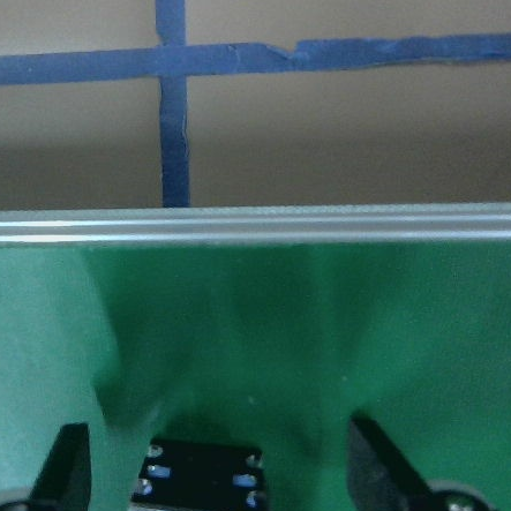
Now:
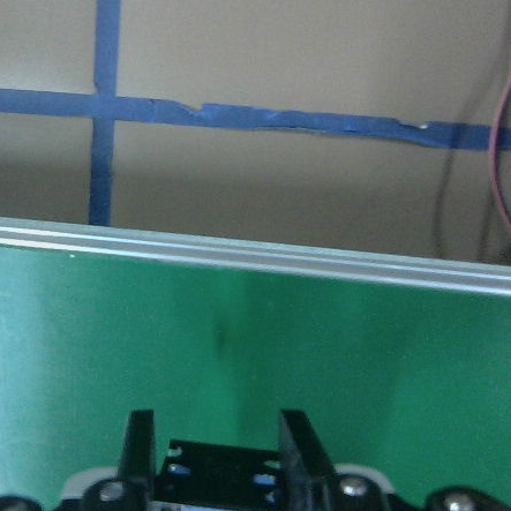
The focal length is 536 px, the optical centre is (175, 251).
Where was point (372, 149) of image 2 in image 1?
out of view
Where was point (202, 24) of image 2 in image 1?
out of view
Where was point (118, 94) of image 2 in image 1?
[188, 42]
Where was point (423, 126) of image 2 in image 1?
out of view
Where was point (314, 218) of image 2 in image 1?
[448, 172]
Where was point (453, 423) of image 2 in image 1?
out of view
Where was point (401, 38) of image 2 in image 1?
out of view
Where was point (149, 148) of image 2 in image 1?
[232, 107]
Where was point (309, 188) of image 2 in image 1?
[440, 134]
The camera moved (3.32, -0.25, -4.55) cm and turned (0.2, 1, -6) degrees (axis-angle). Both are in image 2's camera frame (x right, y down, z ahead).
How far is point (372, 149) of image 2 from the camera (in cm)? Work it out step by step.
In image 1: out of view, so can't triangulate
Estimated depth ≈ 22.0 cm
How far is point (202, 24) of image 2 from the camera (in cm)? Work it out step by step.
In image 1: out of view, so can't triangulate
Estimated depth ≈ 21.5 cm
